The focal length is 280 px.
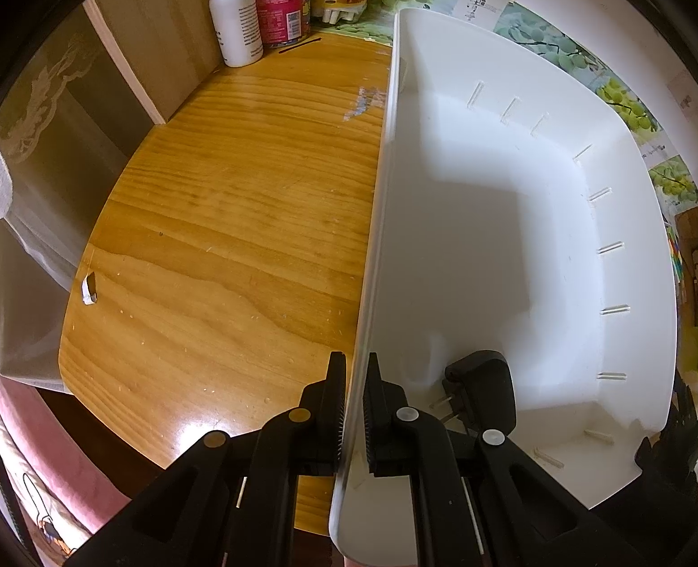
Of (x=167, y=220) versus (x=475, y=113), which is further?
(x=475, y=113)

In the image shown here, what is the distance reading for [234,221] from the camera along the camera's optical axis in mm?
172

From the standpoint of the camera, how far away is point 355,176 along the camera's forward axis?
7.23 inches

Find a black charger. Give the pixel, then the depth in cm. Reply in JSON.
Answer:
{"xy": [483, 394], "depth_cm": 13.5}

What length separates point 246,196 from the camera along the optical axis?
17.6 centimetres

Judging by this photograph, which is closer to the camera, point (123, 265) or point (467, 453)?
point (467, 453)

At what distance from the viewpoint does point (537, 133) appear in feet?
0.672

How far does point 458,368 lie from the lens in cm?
14.4

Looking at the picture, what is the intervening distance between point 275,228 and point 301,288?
0.044 m

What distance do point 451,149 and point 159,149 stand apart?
25.0 cm

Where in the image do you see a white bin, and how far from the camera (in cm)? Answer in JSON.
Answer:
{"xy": [508, 242], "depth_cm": 18.2}

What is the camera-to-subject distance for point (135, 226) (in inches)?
6.53

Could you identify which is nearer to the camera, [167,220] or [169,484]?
[169,484]

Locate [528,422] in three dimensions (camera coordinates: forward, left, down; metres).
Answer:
(0.158, -0.137, 0.106)

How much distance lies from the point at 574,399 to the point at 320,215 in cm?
26.2

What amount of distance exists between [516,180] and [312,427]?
235 millimetres

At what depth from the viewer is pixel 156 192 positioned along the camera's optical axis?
172 mm

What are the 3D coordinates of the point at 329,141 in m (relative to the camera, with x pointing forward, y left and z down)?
(0.189, 0.015, -0.108)

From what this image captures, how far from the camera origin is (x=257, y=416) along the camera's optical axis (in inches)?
5.84
